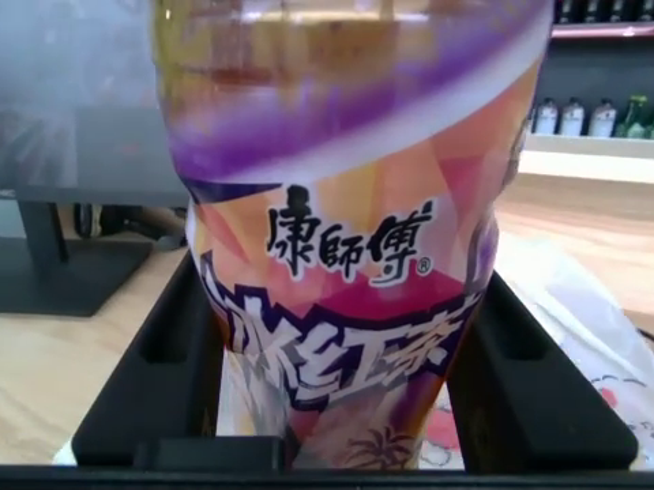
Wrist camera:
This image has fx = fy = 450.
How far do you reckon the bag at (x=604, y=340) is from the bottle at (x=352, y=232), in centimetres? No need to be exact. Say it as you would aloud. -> Twenty-eight centimetres.
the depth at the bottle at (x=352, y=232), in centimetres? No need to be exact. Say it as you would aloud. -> Seven centimetres.
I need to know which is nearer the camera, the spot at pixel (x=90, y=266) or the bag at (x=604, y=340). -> The bag at (x=604, y=340).
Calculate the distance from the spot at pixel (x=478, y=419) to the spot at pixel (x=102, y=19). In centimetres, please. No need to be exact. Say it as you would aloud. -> Fifty centimetres.
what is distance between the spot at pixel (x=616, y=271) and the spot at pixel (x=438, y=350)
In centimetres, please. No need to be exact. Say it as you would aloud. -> Forty-six centimetres.
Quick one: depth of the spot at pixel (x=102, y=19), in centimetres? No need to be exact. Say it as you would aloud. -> Forty-three centimetres.
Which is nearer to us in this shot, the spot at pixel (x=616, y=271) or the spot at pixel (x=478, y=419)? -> The spot at pixel (x=478, y=419).
